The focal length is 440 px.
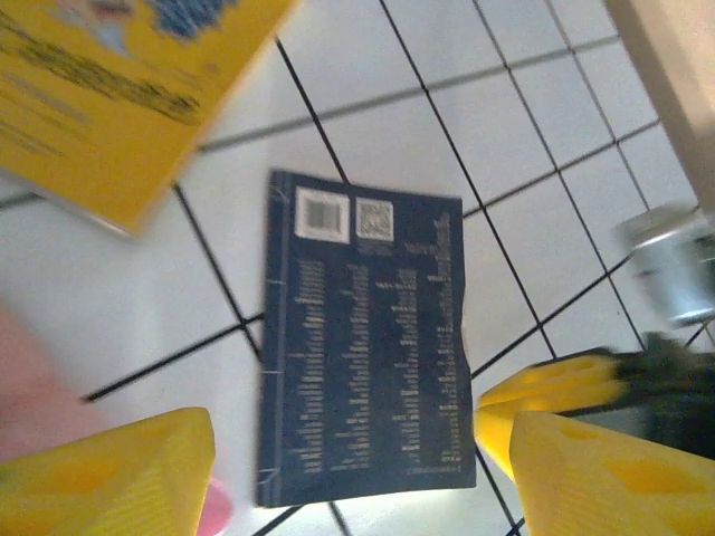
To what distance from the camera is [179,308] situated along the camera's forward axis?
22.9 centimetres

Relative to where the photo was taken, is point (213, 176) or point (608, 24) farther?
point (608, 24)

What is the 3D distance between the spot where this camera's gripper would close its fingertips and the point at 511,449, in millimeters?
33

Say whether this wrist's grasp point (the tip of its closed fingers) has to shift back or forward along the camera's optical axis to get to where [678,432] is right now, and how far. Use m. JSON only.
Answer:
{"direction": "forward", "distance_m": 0.068}

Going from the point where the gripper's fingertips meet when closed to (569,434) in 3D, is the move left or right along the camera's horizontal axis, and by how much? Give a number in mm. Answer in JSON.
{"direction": "right", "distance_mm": 37}

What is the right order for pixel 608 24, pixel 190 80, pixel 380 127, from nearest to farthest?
pixel 190 80
pixel 380 127
pixel 608 24

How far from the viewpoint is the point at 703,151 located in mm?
519

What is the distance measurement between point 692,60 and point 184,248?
58.5 centimetres

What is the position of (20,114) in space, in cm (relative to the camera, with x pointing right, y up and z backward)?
(-15.6, 7.3, -20.4)

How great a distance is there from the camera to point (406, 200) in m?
0.295

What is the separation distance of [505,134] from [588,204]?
0.103 meters

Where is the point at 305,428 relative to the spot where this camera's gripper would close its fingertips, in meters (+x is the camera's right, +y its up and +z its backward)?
(-0.028, -0.051, -0.143)

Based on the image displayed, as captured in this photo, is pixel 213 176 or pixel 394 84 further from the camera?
pixel 394 84

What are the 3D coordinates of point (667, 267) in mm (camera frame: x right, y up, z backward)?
(111, 1, -156)

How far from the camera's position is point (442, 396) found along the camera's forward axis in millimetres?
274

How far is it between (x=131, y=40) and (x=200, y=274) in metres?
0.129

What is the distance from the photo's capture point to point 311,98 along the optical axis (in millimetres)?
290

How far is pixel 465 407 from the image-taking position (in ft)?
0.910

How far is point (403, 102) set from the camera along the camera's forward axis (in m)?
0.323

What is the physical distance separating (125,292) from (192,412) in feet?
0.521

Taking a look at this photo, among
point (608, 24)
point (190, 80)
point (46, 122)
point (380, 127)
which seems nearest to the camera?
point (46, 122)

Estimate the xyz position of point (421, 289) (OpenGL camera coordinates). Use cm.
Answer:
(4.2, -1.2, -28.3)

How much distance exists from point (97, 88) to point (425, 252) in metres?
0.204

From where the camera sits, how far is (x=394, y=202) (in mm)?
291

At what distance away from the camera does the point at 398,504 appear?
258mm

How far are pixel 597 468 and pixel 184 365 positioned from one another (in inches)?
7.92

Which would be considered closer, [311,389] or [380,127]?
[311,389]
